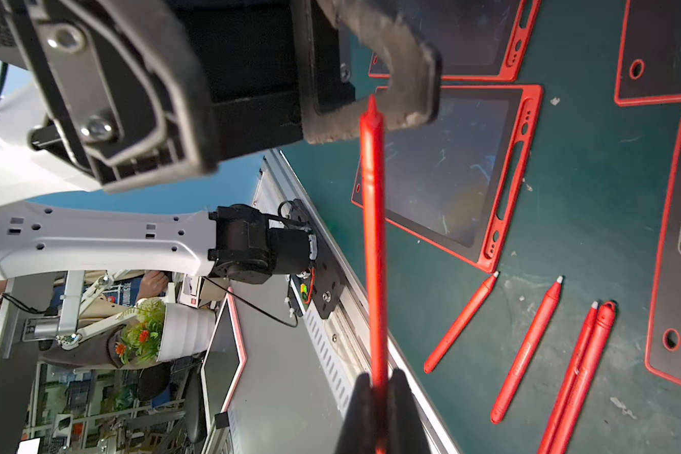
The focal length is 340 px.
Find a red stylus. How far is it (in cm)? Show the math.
Position in the image: (541, 320)
Opposite edges: (493, 422), (562, 276)
Apparent size = sqrt((562 - 493)^2 + (422 - 276)^2) = 161 px
Real size ≈ 11.9 cm
Distance = focal length * real size / apparent size = 340 * 11.9 / 161 = 25.1 cm
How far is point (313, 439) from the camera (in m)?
0.462
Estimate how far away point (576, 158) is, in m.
0.242
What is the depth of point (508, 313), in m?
0.268
